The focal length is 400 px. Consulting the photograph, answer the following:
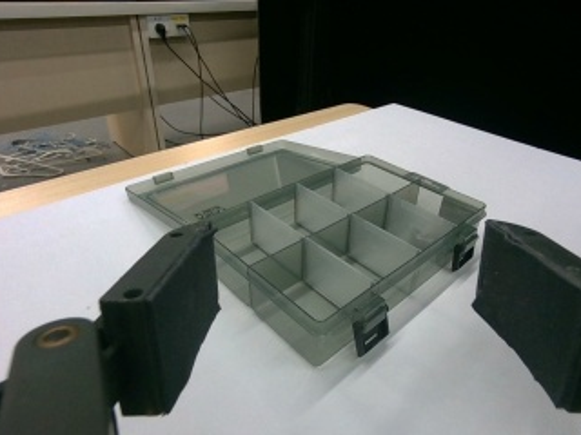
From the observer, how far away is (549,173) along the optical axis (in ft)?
1.511

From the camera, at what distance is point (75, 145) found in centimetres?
207.3

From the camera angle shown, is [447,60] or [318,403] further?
[447,60]

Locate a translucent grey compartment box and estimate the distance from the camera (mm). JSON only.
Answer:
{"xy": [333, 238], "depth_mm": 297}

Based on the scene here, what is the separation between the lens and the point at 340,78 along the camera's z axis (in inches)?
54.90

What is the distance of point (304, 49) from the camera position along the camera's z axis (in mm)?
1404

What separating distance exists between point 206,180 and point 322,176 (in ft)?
0.444

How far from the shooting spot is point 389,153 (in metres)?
0.504

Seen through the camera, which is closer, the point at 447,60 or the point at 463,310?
the point at 463,310

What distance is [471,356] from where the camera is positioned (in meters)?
0.239

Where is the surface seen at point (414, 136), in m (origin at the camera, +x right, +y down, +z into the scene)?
(0.178, -0.115, 0.550)

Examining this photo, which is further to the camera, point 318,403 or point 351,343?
point 351,343

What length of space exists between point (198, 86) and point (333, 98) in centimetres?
66.3

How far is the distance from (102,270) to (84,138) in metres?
2.128

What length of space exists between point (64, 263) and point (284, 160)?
25.3 cm

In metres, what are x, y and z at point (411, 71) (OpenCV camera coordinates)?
(0.361, -0.436, 1.151)

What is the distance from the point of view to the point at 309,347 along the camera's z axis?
0.228 metres

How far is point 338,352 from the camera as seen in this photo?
0.791 feet
